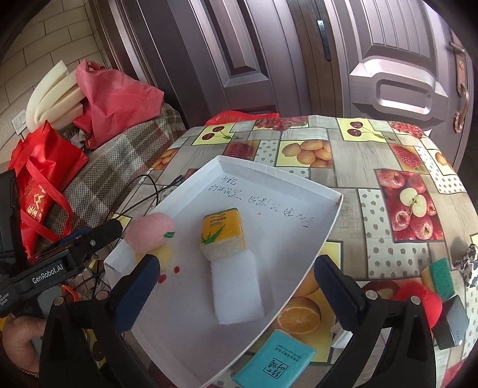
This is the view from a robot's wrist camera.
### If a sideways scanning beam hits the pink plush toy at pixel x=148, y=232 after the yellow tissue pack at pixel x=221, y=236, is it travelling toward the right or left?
Left.

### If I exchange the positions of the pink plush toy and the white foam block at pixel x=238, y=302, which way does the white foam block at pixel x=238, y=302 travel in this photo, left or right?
Left.

